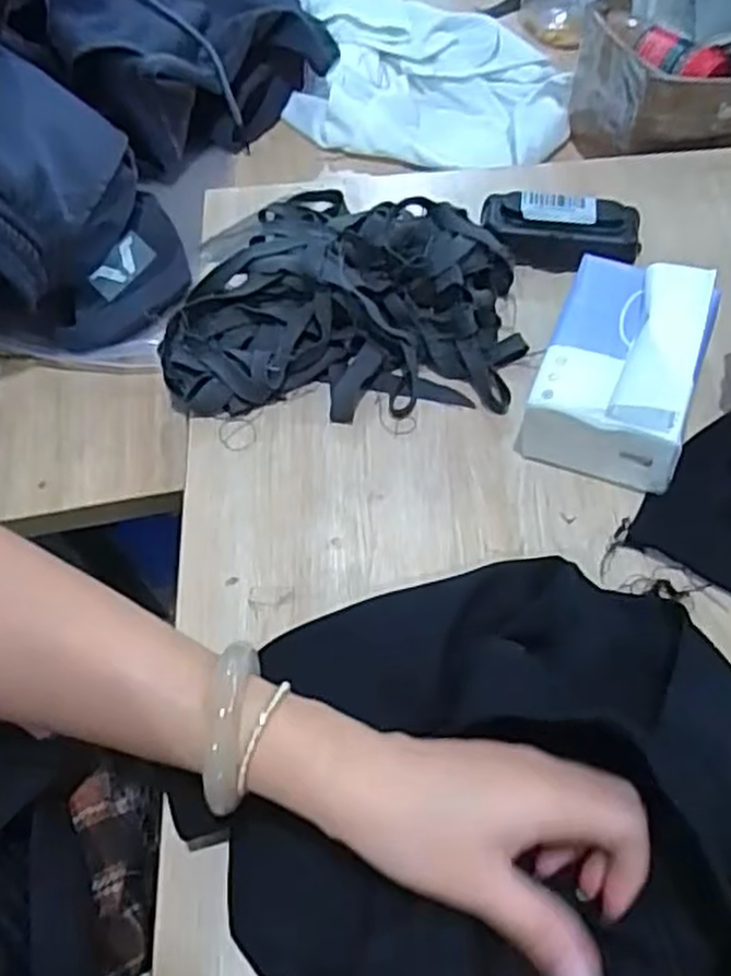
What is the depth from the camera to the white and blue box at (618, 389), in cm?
46.6
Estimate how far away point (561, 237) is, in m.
0.531
